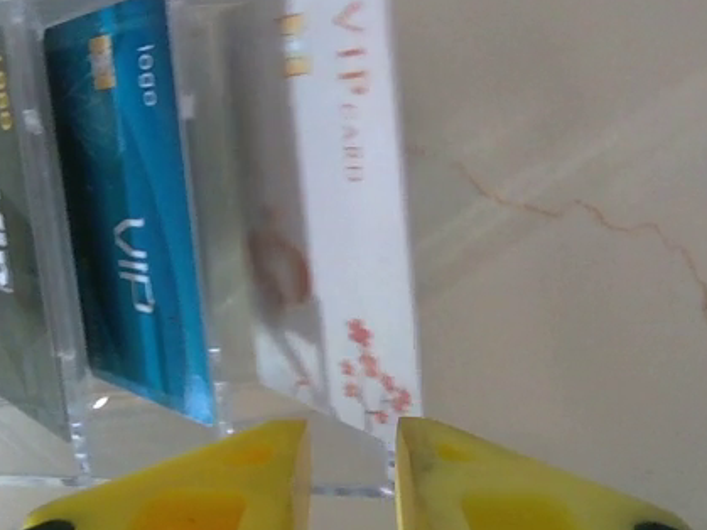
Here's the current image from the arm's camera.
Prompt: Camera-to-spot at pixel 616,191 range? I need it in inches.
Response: 7.1 in.

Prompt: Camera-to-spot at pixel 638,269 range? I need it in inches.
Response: 7.3 in.

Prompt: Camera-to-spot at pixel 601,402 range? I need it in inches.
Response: 7.7 in.

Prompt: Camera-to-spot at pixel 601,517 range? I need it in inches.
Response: 2.6 in.

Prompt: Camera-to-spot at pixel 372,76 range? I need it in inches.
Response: 4.7 in.

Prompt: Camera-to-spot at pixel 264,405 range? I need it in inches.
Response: 7.5 in.

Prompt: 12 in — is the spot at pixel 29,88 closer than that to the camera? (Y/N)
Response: Y.

